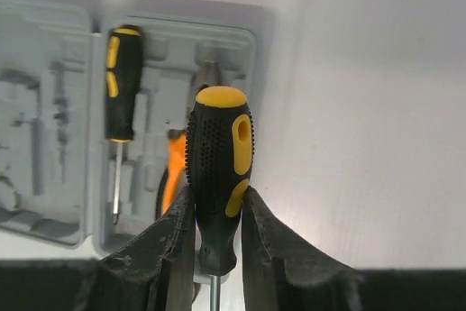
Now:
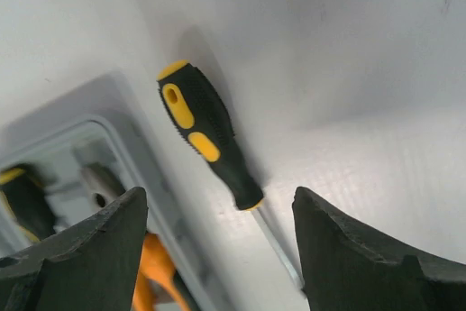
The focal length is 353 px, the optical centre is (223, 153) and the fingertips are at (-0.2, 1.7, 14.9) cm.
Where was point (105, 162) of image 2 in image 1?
[221, 67]
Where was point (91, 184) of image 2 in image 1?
[207, 77]
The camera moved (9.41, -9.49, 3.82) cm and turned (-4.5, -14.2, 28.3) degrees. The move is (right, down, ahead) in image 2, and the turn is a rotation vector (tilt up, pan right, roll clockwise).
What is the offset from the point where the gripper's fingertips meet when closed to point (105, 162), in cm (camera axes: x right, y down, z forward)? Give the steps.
In image 1: (221, 67)
Lens distortion: small
Without the rotation = (221, 67) rotated by (4.5, 14.2, -28.3) degrees = (258, 27)
Disparity in x = 258 - 105 = 153 px
Pixels from centre = 258 - 223 = 35 px
Depth = (focal length × move right - pixels from centre × move ahead) / disparity = (353 × 9.41 - 35 × 3.82) / 153 = (3321.73 - 133.7) / 153 = 3188.03 / 153 = 20.8 cm
Right of the camera = (x - centre x) × depth / focal length = (105 - 223) × 20.8 / 353 = -7.0 cm
Down from the camera = (y - centre y) × depth / focal length = (162 - 153) × 20.8 / 353 = 0.5 cm
Offset = (right, down, depth) - fingertips = (-7.0, 0.5, 20.8) - (-0.2, 1.7, 14.9) = (-6.8, -1.2, 5.9) cm
Is that point where the fingertips would close? no
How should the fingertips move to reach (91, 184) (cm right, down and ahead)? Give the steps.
In image 1: (207, 77)
Lens distortion: small
Without the rotation = (207, 77) rotated by (4.5, 14.2, -28.3) degrees = (250, 44)
Disparity in x = 250 - 91 = 159 px
Pixels from centre = 250 - 223 = 27 px
Depth = (focal length × move right - pixels from centre × move ahead) / disparity = (353 × 9.41 - 27 × 3.82) / 159 = (3321.73 - 103.14) / 159 = 3218.59 / 159 = 20.2 cm
Right of the camera = (x - centre x) × depth / focal length = (91 - 223) × 20.2 / 353 = -7.6 cm
Down from the camera = (y - centre y) × depth / focal length = (184 - 153) × 20.2 / 353 = 1.8 cm
Offset = (right, down, depth) - fingertips = (-7.6, 1.8, 20.2) - (-0.2, 1.7, 14.9) = (-7.4, 0.1, 5.3) cm
Is that point where the fingertips would close? no
